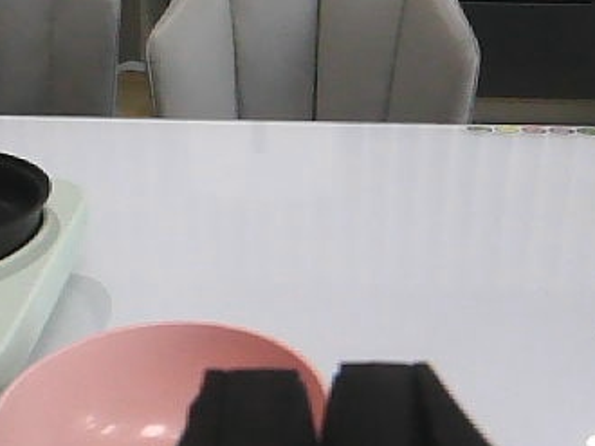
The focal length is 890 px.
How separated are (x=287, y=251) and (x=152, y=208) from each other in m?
0.129

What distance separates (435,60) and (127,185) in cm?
63.7

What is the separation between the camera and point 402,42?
128.2cm

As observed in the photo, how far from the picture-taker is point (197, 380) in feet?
1.341

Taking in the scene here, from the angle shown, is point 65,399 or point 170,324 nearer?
point 65,399

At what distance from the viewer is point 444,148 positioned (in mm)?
844

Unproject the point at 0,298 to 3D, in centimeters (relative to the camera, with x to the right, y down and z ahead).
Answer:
(-14.3, 3.6, 43.1)

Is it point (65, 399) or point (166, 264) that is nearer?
point (65, 399)

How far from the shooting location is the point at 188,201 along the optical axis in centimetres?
70.7

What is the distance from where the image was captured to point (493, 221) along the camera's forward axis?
68.5cm

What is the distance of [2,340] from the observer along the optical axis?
396mm

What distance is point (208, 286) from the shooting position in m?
0.576

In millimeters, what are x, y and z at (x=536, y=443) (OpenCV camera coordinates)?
(116, 106, 437)

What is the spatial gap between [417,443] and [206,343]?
32.0 centimetres

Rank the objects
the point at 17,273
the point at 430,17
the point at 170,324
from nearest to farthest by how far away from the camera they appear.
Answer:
the point at 170,324
the point at 17,273
the point at 430,17

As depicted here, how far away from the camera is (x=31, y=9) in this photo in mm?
1716

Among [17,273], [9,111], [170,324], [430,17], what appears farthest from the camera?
[9,111]

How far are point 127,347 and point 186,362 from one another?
0.092 feet

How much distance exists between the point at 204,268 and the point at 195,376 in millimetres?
196

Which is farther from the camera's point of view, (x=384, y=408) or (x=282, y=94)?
(x=282, y=94)

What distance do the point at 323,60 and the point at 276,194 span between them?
2.162ft

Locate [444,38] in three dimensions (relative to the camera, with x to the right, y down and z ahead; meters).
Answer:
(0.204, -0.256, 1.226)

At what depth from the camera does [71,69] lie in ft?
5.640
